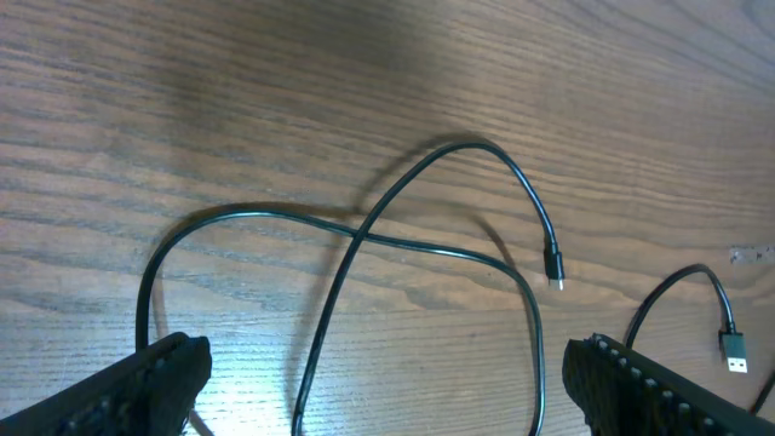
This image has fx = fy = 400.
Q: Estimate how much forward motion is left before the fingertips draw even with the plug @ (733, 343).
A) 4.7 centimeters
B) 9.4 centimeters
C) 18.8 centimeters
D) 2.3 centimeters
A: C
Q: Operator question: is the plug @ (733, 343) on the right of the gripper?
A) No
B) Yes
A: B
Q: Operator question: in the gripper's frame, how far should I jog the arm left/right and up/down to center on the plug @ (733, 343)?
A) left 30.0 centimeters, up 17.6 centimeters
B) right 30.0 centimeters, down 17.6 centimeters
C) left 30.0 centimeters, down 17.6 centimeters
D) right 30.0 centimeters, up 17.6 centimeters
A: B
